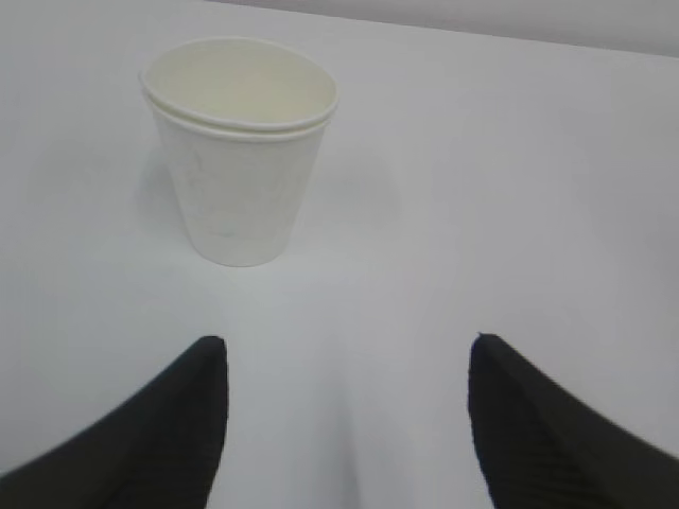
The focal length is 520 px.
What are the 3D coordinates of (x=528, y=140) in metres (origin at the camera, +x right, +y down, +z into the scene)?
(0.138, -0.071, 0.383)

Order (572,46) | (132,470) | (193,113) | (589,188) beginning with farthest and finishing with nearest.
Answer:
(572,46)
(589,188)
(193,113)
(132,470)

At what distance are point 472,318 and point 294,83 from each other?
0.463 ft

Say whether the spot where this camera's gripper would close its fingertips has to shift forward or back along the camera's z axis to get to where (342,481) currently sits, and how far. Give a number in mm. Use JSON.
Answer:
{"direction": "forward", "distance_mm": 71}

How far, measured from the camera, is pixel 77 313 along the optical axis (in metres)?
0.223

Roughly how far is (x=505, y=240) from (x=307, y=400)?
15.5 cm

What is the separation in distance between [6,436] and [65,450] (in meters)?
0.139

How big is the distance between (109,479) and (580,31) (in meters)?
0.606

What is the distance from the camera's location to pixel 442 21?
52.7cm

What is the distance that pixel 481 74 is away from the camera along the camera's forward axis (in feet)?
1.466

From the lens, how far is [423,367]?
0.762 ft

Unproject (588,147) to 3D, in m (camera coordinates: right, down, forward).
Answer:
(0.183, -0.066, 0.388)

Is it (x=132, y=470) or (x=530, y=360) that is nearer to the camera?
(x=132, y=470)

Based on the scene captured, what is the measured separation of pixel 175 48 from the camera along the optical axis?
0.218 meters

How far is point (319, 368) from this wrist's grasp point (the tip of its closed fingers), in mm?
106

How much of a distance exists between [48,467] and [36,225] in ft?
0.709

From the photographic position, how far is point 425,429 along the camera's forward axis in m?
0.211

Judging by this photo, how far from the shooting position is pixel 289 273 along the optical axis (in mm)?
259

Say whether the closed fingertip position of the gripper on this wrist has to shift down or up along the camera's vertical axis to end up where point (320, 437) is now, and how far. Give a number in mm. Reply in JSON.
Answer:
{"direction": "down", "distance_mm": 46}

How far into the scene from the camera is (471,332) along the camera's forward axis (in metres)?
0.250

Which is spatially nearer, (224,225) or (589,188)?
(224,225)

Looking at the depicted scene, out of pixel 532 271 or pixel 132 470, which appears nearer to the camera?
pixel 132 470

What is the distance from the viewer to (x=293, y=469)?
192 millimetres

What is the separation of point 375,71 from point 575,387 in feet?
0.933

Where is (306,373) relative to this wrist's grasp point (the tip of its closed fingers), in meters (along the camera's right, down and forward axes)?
(-0.016, 0.026, 0.100)

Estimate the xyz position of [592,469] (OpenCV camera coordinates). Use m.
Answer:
(0.033, 0.030, 0.069)

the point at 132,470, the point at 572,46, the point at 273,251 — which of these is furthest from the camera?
the point at 572,46
